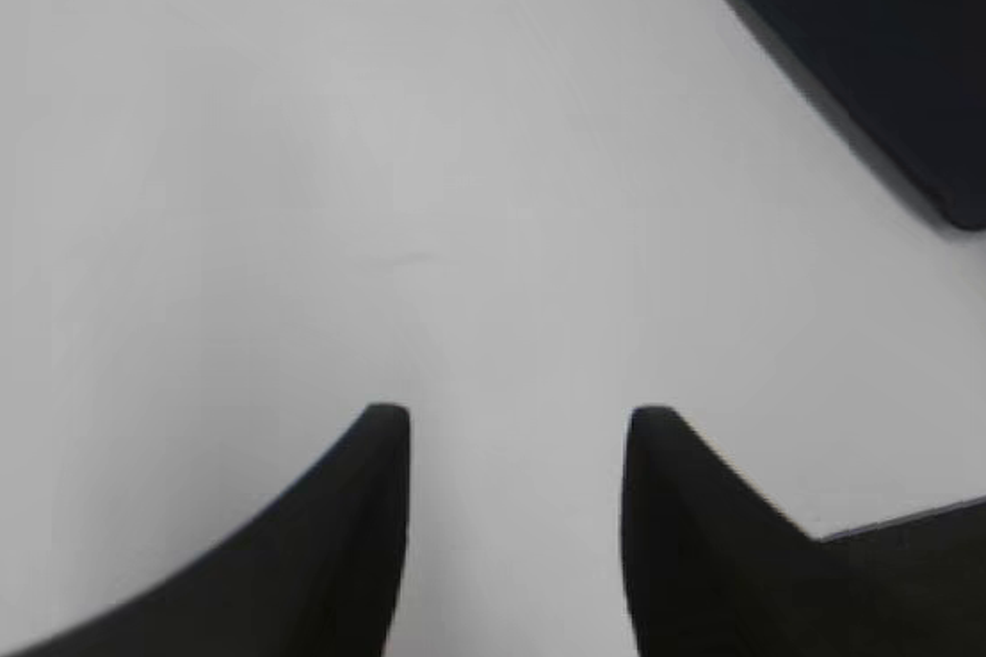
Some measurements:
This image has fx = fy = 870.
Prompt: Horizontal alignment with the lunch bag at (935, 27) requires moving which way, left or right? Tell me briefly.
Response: My answer: right.

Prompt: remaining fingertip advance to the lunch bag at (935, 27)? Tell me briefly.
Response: 0.309 m forward.

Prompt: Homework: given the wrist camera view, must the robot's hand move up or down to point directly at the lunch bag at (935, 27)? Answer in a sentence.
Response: Move up in the image.

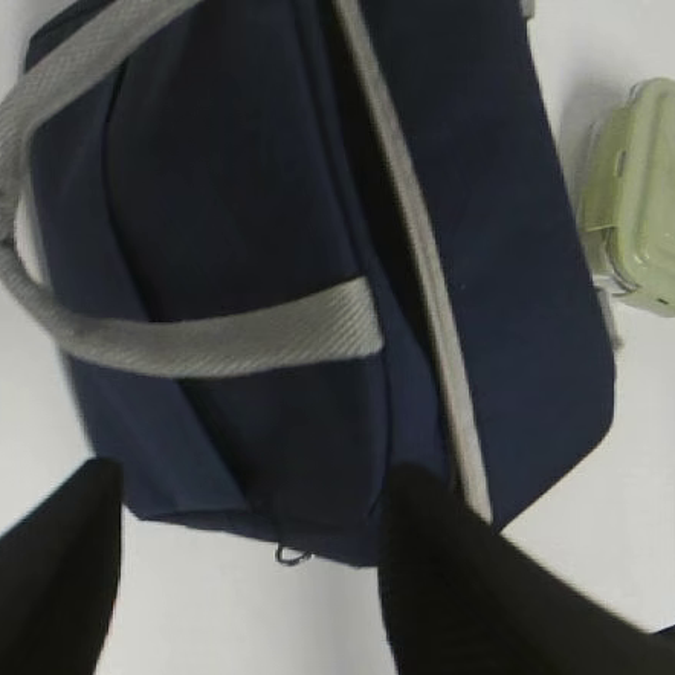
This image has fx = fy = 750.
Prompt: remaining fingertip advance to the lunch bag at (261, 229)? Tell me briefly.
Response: 0.130 m forward.

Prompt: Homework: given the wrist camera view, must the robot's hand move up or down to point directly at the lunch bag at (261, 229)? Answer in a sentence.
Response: Move up in the image.

